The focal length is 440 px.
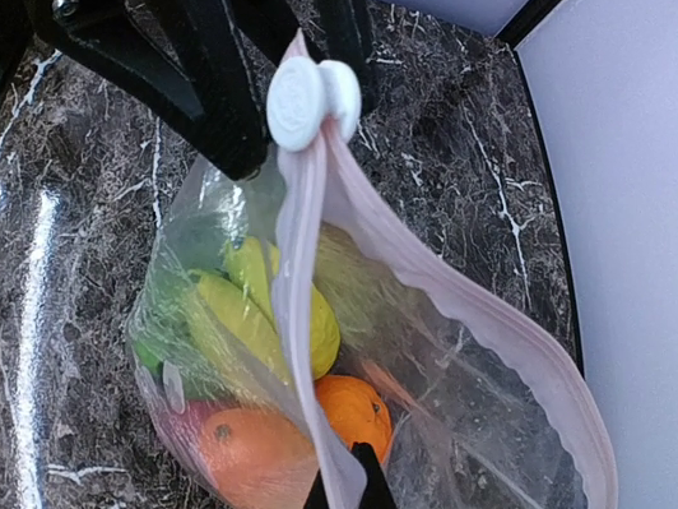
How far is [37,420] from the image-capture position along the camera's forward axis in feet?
0.954

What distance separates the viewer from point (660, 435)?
0.392 metres

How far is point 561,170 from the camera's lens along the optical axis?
23.29 inches

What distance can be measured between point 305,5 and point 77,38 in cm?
52.3

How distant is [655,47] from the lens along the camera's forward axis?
420mm

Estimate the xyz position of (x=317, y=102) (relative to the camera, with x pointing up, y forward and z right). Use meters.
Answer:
(0.024, 0.066, -0.003)

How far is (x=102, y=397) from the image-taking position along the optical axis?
318 mm

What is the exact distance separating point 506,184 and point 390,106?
184 millimetres

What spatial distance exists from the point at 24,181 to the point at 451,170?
475 millimetres

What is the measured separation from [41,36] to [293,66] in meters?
0.075

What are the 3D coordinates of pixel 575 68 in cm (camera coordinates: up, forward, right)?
(28.3, 56.0, 36.2)

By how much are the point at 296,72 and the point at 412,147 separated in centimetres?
45.8

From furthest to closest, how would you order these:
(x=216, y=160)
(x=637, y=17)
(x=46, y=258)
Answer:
(x=637, y=17)
(x=46, y=258)
(x=216, y=160)

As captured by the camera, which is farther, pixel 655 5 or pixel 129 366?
pixel 655 5

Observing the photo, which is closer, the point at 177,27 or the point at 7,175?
the point at 177,27

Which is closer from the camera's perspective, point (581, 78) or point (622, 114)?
point (622, 114)

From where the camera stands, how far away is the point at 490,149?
0.551 meters

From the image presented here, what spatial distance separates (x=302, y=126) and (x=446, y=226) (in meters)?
0.440

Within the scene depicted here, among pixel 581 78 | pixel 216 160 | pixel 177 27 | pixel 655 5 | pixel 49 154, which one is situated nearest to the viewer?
pixel 177 27

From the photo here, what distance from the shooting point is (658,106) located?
1.399ft

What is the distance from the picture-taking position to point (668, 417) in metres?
0.387

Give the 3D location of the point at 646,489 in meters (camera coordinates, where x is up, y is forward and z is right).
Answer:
(-0.293, 0.390, 0.374)

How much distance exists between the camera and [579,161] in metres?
0.559
